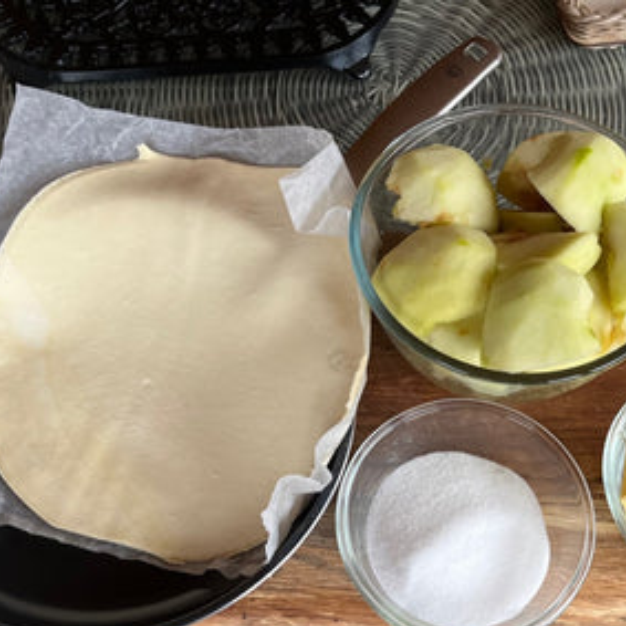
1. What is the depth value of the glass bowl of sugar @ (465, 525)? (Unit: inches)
Approximately 29.5 in.
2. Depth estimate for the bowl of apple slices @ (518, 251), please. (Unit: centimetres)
Approximately 71.1 cm.
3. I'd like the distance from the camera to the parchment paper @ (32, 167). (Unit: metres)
Approximately 0.803 m.
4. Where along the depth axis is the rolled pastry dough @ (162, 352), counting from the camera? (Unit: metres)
Approximately 0.777 m.
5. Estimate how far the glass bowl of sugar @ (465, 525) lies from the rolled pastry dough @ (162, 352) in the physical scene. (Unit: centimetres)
Approximately 20.0 cm.
